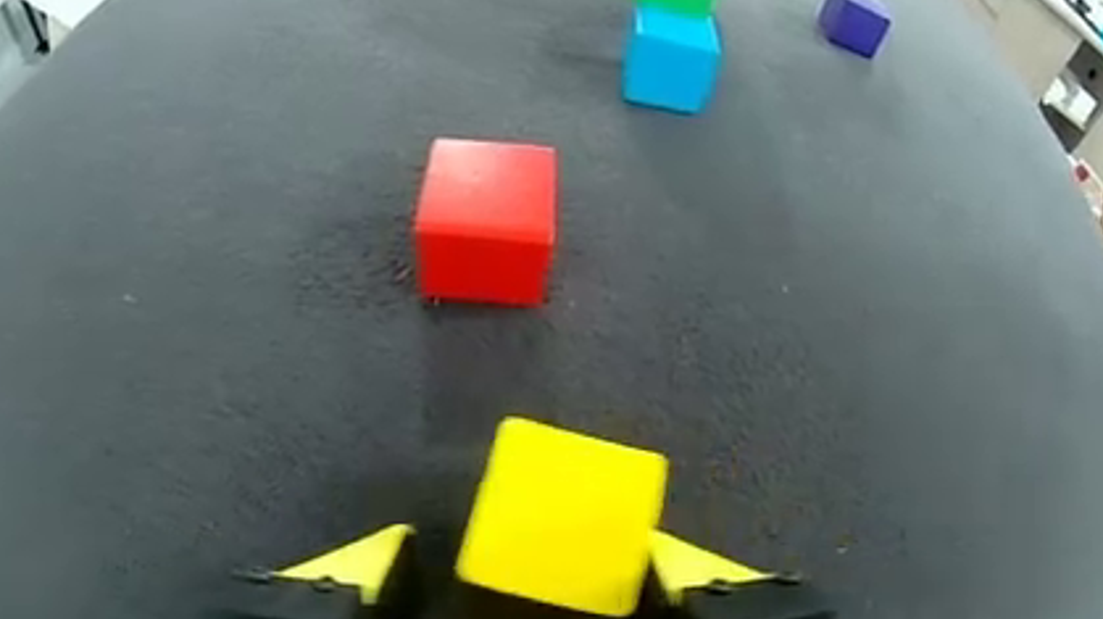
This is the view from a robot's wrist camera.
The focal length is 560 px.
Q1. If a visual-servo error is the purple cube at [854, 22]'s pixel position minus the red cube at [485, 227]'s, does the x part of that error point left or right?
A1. right

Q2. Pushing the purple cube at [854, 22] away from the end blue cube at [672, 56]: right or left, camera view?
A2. right

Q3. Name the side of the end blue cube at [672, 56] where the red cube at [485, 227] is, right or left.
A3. left

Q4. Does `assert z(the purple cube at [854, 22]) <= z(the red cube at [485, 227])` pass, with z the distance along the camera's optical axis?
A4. no

